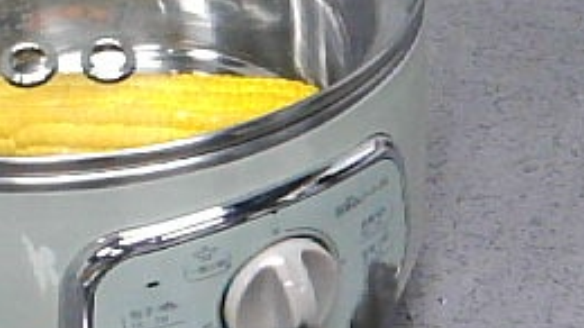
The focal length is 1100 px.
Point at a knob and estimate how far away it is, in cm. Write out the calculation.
Location: (284, 288)
Opposite edges: (225, 322), (337, 263)
Apparent size = √((337 − 225)² + (322 − 263)²) = 127 px
Actual size ≈ 3.8 cm
Distance = focal length × actual size / apparent size = 1100 × 3.8 / 127 = 32.9 cm
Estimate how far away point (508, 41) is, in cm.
62.5
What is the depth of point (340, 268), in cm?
34.2
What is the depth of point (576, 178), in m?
0.52
